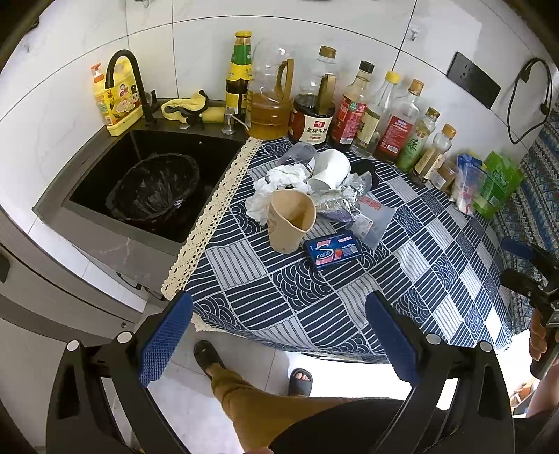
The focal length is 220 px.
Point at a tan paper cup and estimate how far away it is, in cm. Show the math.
Pixel: (292, 213)
Endpoints: (287, 253), (295, 189)
Size in the image = √((295 − 287)² + (253 − 189)²) = 64 px
True size ≈ 9.6 cm
Distance from the camera = focal length × true size ÷ size in the image = 220 × 9.6 ÷ 64 = 33.0 cm
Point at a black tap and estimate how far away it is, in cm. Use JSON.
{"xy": [148, 109], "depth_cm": 47.1}
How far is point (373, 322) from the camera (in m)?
0.098
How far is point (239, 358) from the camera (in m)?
0.971
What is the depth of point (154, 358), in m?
0.066
